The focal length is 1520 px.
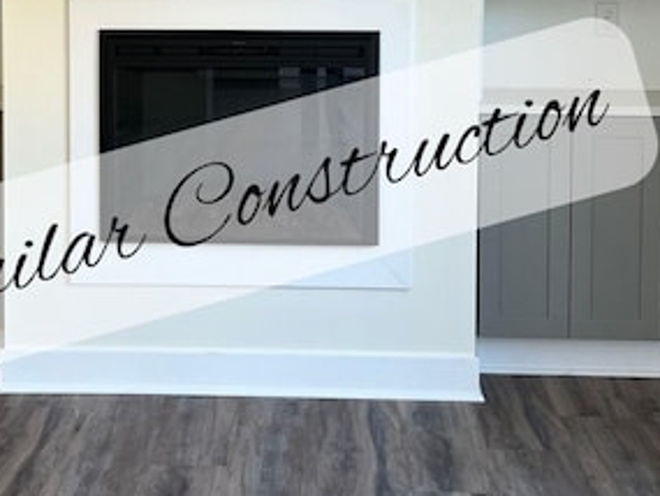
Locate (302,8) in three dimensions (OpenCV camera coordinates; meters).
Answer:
(-0.09, -0.75, 4.75)

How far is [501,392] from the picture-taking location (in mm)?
5000

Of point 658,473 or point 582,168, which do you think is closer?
point 658,473

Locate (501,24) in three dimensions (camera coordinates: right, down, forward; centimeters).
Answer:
(60, -79, 538)

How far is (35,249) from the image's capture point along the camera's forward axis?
4.88 meters

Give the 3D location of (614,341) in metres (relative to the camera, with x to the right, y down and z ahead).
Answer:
(0.95, 0.31, 5.20)

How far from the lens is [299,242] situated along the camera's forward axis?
486cm

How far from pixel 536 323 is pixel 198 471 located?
4.76 feet

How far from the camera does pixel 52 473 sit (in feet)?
13.7

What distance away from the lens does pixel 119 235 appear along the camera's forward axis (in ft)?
15.9

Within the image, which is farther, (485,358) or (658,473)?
(485,358)

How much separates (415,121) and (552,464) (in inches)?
46.0

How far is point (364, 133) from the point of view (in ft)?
15.8

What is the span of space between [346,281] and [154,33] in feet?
3.26

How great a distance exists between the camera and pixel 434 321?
490 cm

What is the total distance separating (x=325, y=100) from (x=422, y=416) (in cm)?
103

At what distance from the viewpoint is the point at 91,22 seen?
474 centimetres

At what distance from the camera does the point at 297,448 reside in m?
4.41

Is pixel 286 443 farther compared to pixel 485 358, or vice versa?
pixel 485 358

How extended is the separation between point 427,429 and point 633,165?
1175 millimetres

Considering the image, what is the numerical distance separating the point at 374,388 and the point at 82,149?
3.96 feet
